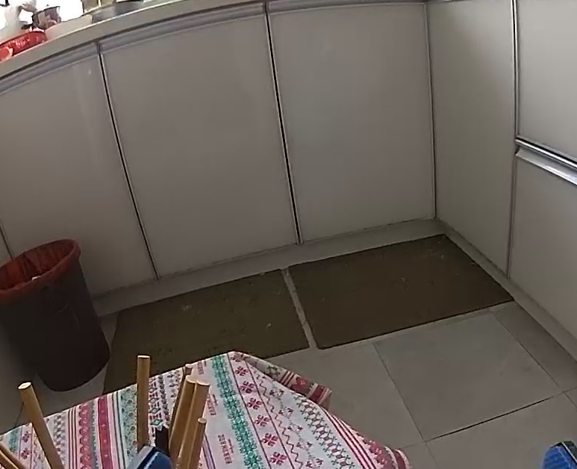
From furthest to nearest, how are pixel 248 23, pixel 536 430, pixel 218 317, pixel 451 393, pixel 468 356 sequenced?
pixel 218 317, pixel 248 23, pixel 468 356, pixel 451 393, pixel 536 430

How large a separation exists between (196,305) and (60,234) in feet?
1.39

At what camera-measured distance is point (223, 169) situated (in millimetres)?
1142

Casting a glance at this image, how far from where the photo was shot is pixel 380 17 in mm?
1047

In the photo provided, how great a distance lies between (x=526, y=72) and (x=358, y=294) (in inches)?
26.22

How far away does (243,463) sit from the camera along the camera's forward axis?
0.42 m

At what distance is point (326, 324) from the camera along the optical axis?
1047 mm

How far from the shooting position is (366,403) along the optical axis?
798 mm

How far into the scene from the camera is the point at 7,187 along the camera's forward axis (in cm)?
104.4

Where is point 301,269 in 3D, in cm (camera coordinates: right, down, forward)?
(3.8, 9.7, 129.1)

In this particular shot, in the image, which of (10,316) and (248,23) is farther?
(248,23)

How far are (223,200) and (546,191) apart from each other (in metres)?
0.76

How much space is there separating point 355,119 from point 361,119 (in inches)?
0.61

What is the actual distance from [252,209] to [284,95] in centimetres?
30.3

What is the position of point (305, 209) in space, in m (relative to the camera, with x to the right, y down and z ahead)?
(0.045, -0.067, 1.226)

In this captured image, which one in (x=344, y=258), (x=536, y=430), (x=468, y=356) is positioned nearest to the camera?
(x=536, y=430)

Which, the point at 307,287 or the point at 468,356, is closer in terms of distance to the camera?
the point at 468,356

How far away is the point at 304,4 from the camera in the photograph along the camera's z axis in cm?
101.1

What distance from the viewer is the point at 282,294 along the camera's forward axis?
120.1 cm

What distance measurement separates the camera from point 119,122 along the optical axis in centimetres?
104.8

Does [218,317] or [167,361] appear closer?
[167,361]

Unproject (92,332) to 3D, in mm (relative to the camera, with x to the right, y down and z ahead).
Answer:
(-480, 215, 1029)

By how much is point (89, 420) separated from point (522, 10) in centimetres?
92.6
